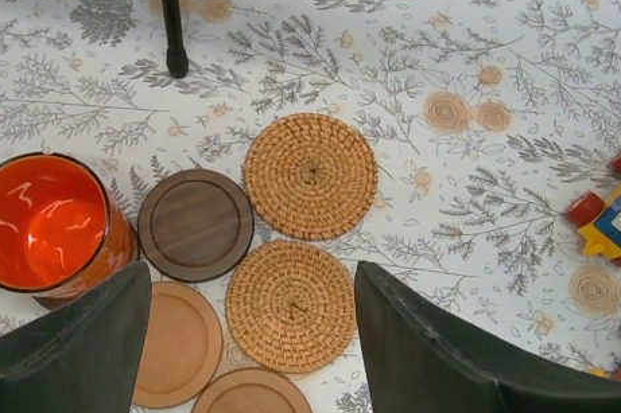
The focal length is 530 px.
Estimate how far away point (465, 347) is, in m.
0.09
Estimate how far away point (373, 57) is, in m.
0.46
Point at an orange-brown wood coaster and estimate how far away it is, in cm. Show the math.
Position in the image: (311, 174)
Edges: (245, 176), (376, 176)
Apparent span = 376 - 245 = 131 px
Actual span: about 10.5 cm
Distance from the camera = focal length * actual span / apparent span = 530 * 10.5 / 131 = 42.5 cm
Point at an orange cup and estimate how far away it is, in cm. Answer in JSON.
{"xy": [47, 234], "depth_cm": 39.0}
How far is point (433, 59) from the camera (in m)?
0.46
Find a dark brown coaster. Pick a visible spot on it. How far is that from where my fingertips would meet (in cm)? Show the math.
Where the fingertips would meet: pixel (251, 274), depth: about 14.9 cm
Dark brown coaster: pixel (194, 223), depth: about 41.0 cm
Ahead = object depth - fingertip depth = 41.0 - 14.9 = 26.1 cm
Right of the fingertips: about -4.6 cm
Down from the fingertips: about -0.5 cm
Distance = sqrt(ahead^2 + right^2 + down^2) = sqrt(26.1^2 + (-4.6)^2 + (-0.5)^2) = 26.5 cm
